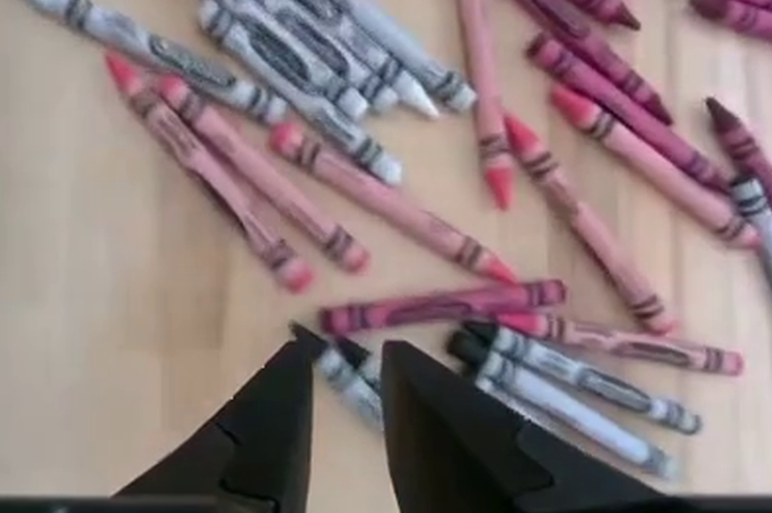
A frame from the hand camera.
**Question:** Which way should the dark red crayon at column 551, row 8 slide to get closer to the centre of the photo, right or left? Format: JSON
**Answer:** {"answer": "left"}

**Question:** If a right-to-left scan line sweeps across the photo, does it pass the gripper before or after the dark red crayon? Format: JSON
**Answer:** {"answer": "after"}

